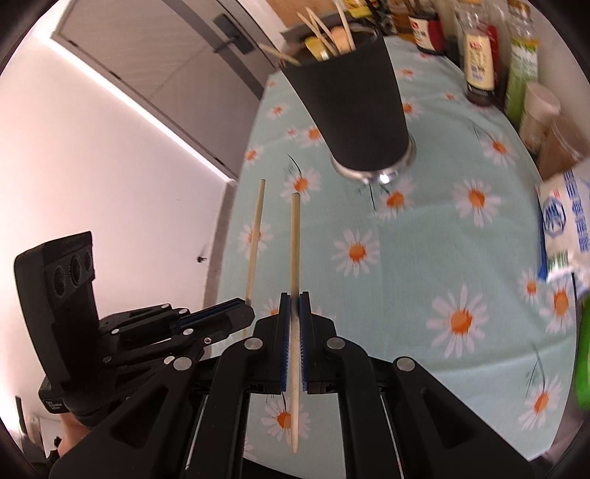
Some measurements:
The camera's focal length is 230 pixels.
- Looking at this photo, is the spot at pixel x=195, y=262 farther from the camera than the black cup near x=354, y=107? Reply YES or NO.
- YES.
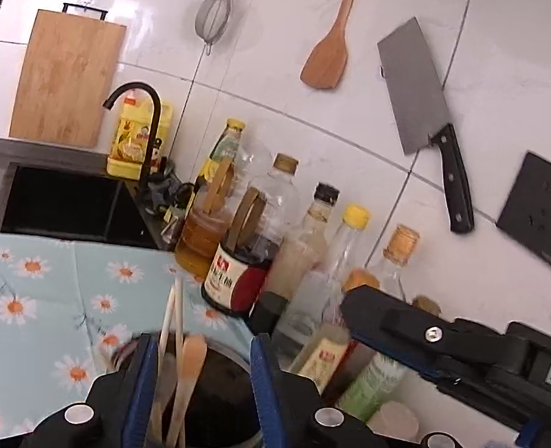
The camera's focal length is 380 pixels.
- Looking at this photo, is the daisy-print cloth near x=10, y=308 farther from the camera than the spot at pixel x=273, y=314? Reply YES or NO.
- NO.
